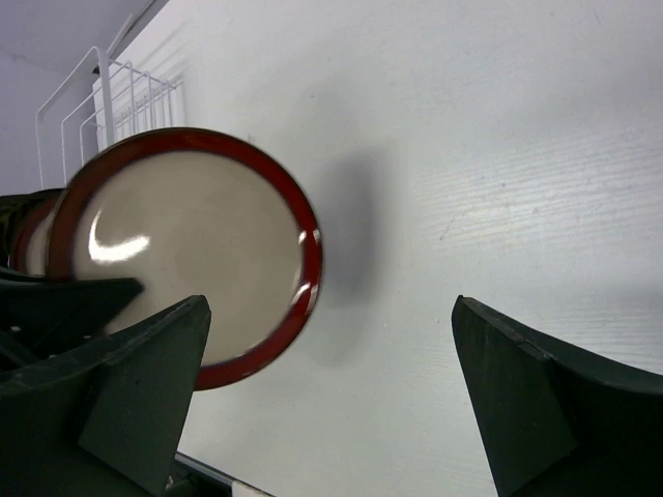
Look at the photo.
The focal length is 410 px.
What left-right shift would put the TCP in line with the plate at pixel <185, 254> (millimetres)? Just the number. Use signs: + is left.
111

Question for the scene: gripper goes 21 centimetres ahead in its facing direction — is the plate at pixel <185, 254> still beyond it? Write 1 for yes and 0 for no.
0

